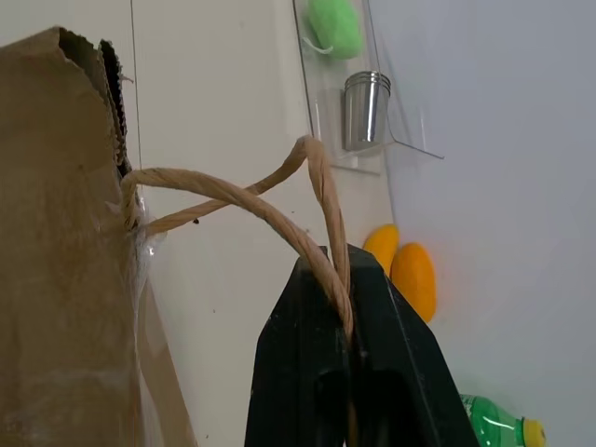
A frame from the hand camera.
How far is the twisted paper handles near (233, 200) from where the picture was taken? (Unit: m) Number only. 0.070
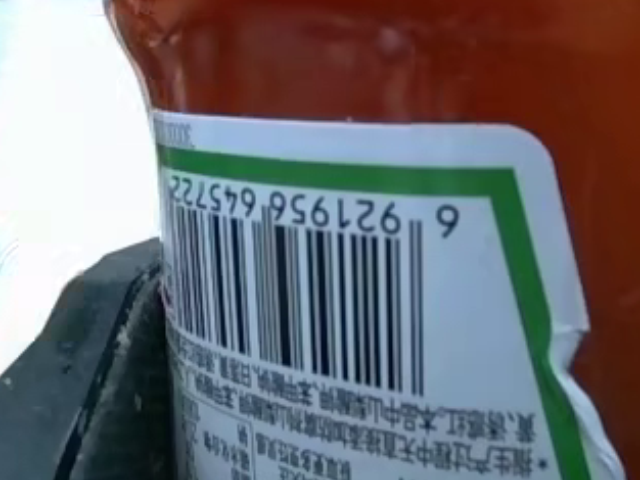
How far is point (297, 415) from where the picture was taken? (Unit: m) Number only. 0.065
